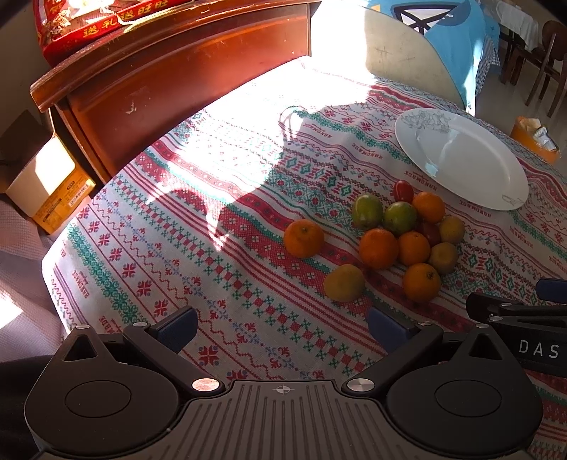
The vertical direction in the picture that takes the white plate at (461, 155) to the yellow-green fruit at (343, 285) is down.
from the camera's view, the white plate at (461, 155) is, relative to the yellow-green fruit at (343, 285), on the right.
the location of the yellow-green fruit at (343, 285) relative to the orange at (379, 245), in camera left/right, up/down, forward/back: 3cm to the left, 3cm down and 1cm back
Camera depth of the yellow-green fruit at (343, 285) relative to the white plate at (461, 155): closer.
